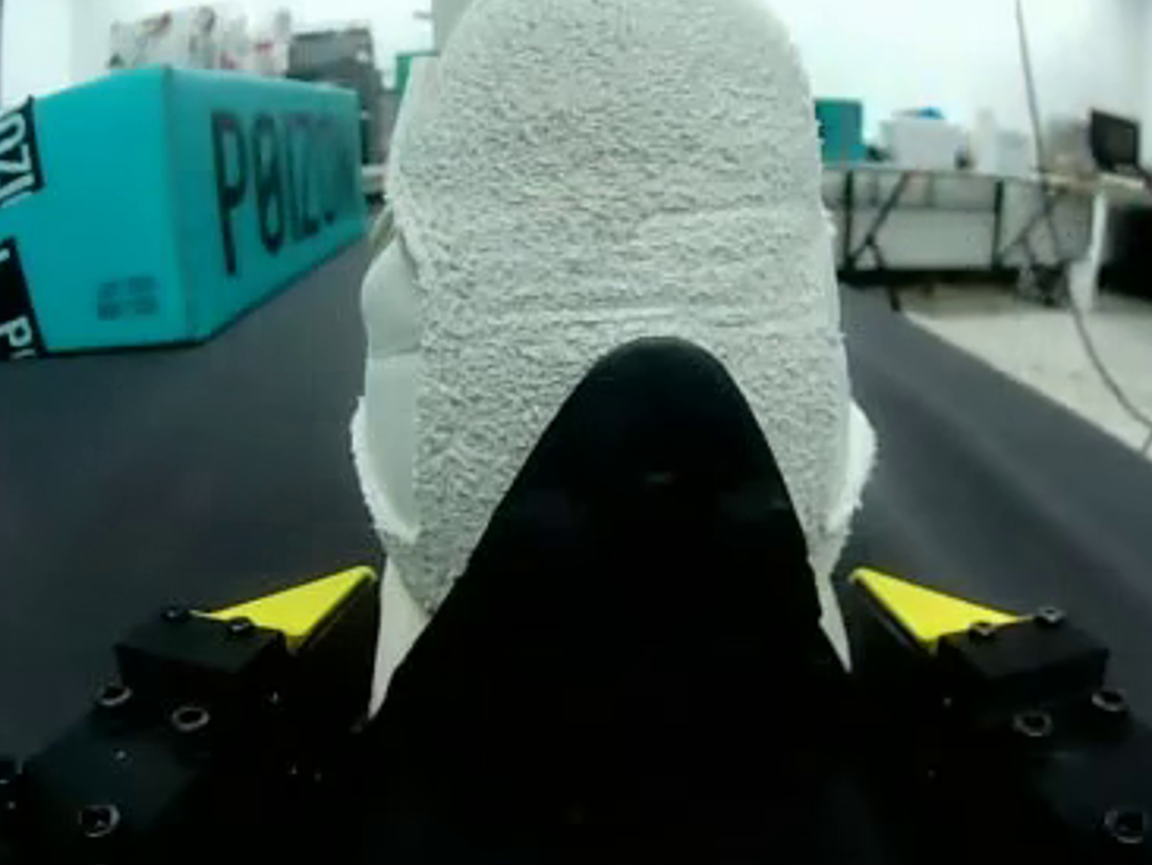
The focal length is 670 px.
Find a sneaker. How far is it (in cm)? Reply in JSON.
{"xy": [615, 259], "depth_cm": 7.9}
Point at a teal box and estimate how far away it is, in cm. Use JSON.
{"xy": [143, 209], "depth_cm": 29.0}
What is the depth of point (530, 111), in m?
0.079
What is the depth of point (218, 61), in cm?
270.4
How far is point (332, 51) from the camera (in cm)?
240.7
